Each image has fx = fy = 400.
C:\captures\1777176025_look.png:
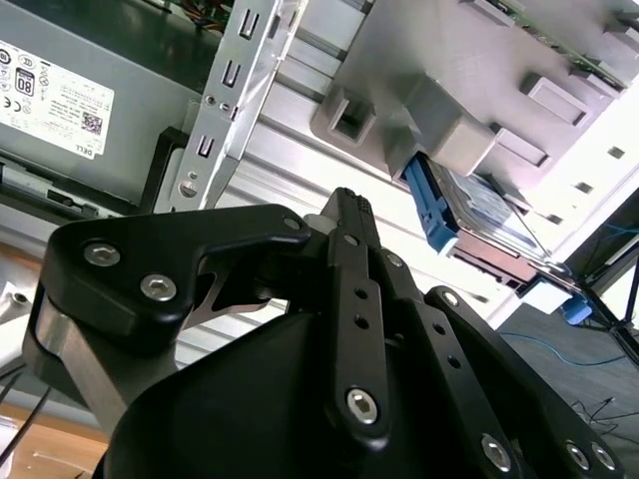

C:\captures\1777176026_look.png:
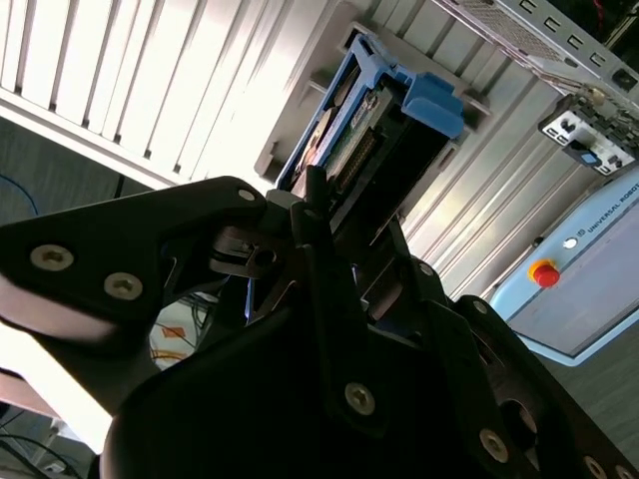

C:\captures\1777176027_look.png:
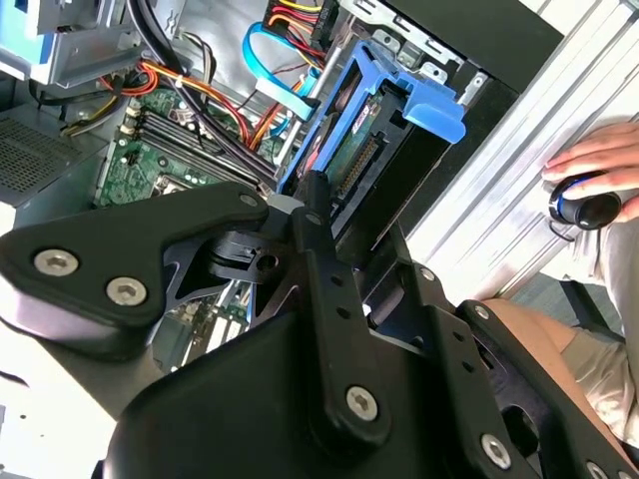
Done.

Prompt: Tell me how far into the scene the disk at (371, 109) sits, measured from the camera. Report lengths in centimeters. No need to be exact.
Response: 13 cm

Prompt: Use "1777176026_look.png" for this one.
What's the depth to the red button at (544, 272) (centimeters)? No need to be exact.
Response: 51 cm

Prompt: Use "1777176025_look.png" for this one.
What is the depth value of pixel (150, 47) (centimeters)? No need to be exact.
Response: 22 cm

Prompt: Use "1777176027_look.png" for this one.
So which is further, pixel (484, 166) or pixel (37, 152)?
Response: pixel (484, 166)

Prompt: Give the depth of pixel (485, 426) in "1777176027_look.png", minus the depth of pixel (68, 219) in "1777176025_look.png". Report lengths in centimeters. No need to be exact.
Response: -15 cm

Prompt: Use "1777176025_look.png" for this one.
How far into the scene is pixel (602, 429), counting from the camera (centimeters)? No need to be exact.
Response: 187 cm

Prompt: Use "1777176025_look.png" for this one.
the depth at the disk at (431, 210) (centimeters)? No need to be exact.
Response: 26 cm

